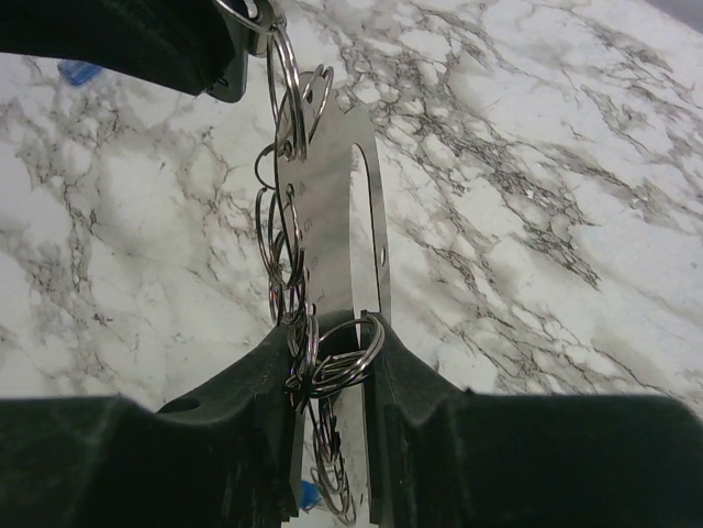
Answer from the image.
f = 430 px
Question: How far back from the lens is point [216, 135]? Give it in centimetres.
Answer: 37.2 cm

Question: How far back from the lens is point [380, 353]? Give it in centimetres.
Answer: 10.3 cm

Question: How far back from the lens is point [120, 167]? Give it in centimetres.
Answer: 35.4 cm

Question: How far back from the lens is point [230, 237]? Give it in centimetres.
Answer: 32.4 cm

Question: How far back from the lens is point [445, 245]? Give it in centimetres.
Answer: 32.4 cm

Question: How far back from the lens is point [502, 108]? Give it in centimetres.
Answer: 39.4 cm

